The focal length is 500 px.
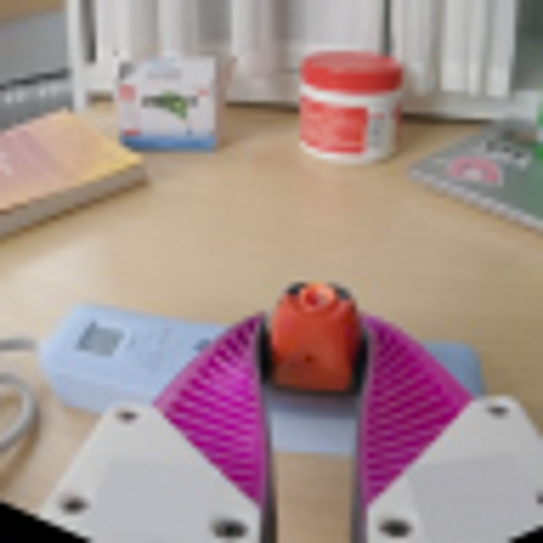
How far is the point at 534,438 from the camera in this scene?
0.290 feet

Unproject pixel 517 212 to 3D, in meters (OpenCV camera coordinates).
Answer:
(0.181, -0.036, 0.334)

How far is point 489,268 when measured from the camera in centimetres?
30.5

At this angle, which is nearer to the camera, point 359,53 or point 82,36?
point 359,53

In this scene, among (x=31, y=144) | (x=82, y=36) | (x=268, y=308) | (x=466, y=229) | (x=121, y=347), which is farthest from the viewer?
(x=82, y=36)

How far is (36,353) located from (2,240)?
136 millimetres

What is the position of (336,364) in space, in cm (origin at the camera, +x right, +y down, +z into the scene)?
(1.8, 2.7, 13.9)

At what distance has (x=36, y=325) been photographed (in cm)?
26.7

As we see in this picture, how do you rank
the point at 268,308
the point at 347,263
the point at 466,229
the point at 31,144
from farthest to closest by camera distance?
the point at 31,144, the point at 466,229, the point at 347,263, the point at 268,308

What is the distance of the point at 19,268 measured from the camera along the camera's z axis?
1.018 feet

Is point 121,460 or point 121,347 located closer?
point 121,460

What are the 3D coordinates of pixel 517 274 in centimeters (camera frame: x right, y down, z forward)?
(15.8, 0.9, 29.6)

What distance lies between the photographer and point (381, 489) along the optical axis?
0.085 m

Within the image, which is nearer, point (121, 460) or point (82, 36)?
point (121, 460)

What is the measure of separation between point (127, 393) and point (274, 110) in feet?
1.504

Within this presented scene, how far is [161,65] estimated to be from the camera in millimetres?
438

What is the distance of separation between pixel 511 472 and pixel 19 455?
0.650ft

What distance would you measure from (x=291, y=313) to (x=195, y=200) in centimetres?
27.5

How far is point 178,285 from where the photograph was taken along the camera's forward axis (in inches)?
11.96

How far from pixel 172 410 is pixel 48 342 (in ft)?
0.420

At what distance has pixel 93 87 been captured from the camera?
0.623 m

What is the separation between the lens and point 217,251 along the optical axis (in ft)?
1.094

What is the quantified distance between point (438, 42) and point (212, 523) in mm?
490
